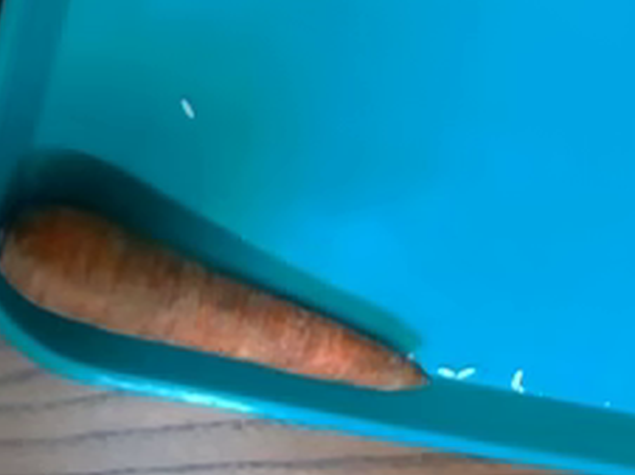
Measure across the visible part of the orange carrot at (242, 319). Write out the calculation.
Physical span ≈ 12.9 cm
Endpoints: (1, 239), (425, 380)
Span in pixels = √((425 − 1)² + (380 − 239)²) = 447 px
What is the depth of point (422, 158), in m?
0.263
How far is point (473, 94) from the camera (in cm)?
26.1
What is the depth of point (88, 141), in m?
0.243
